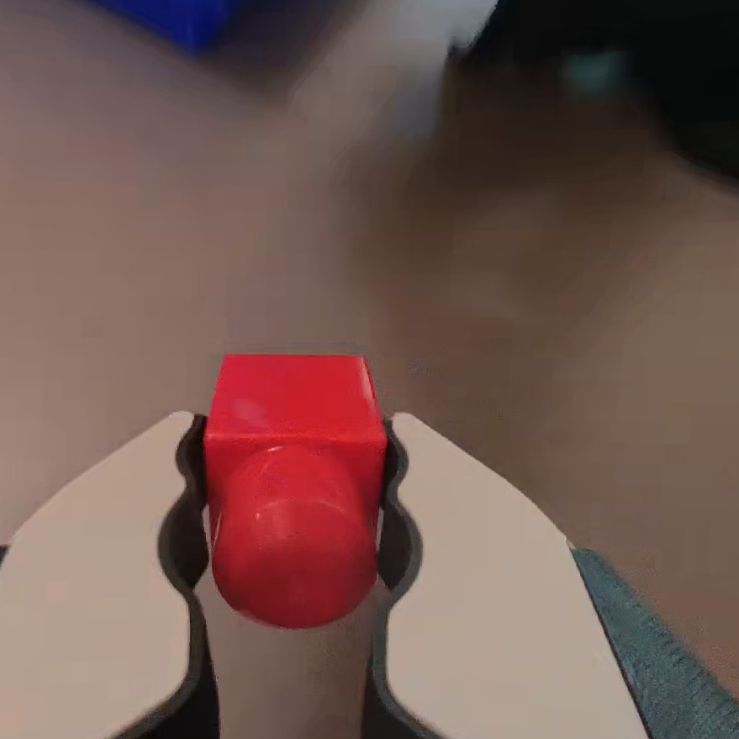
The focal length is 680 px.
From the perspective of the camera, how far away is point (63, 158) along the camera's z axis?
0.270m

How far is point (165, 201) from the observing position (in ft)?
0.883

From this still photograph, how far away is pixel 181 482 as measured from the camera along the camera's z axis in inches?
3.91

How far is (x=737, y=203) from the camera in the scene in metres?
0.316

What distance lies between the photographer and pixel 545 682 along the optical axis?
0.236ft

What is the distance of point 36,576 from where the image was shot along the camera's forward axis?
0.079m

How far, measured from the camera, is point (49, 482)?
8.21 inches

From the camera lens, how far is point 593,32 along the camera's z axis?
31.3cm

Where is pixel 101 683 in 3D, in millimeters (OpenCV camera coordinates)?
(-29, 34, 65)

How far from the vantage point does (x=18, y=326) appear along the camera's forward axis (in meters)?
0.233
